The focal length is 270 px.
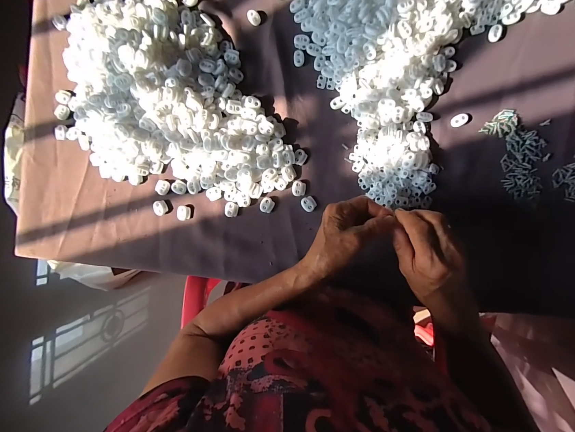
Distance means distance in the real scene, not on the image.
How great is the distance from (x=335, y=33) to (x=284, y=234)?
0.29 meters

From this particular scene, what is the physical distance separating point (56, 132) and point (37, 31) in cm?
16.2

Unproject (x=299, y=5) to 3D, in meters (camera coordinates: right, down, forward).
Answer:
(0.017, -0.303, 0.384)

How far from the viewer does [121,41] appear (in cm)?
36.0

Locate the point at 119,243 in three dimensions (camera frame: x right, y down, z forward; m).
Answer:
(-0.265, 0.044, 0.420)

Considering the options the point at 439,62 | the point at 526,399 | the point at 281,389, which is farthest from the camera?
the point at 526,399

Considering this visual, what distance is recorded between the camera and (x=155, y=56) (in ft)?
1.18

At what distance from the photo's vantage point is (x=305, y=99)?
0.39m

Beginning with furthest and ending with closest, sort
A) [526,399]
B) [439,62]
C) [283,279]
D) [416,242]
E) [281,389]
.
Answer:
[526,399], [439,62], [283,279], [416,242], [281,389]

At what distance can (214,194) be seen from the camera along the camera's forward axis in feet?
1.32

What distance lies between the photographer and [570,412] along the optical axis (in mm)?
448

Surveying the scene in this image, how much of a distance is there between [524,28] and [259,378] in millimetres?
553

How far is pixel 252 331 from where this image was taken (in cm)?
27.6

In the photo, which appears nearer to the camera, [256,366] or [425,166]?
[256,366]

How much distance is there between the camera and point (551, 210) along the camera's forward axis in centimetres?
37.7

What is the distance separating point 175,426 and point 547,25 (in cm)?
63.5

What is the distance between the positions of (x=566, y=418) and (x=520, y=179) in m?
0.43

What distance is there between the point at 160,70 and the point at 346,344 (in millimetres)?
413

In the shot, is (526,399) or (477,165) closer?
(477,165)

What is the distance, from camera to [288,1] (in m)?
0.39

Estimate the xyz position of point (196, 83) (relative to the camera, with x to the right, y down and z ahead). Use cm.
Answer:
(-12.9, -18.7, 37.7)

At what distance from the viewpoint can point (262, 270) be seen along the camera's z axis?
40.7 cm

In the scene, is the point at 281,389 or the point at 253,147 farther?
the point at 253,147
